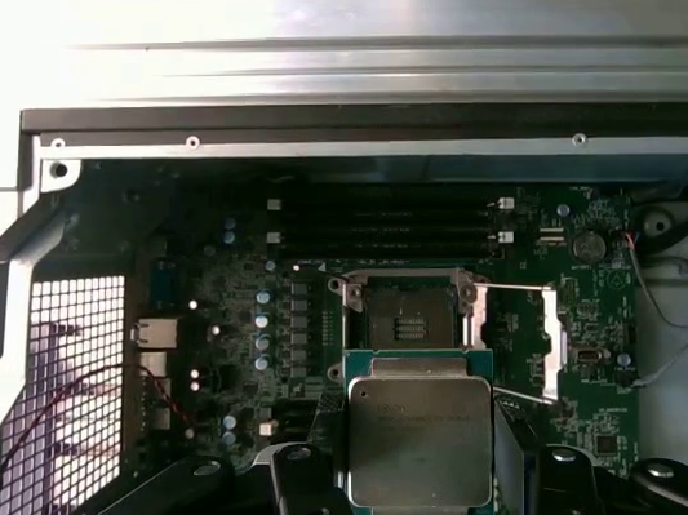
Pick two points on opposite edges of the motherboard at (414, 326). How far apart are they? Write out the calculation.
Actual size ≈ 28.2 cm
Edge pixels: (178, 322), (634, 330)
Size in the image = sqrt((634 - 178)^2 + (330 - 322)^2) = 456 px
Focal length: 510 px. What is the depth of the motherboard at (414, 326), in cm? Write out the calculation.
Depth = focal length * actual size / size in the image = 510 * 28.2 / 456 = 31.5 cm
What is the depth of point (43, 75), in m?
0.357
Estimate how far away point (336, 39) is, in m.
0.355
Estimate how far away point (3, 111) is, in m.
0.185
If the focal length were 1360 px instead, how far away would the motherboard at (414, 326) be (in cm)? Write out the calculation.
Depth = focal length * actual size / size in the image = 1360 * 28.2 / 456 = 84.1 cm
